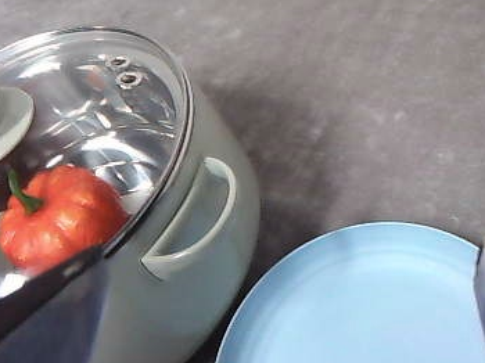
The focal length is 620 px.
The side of the gripper that the lid at pixel (92, 97) is on is the left.
The side of the gripper that the blue plate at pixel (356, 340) is on is the right.
The approach-axis offset between the TCP and the blue plate is 20.7cm.
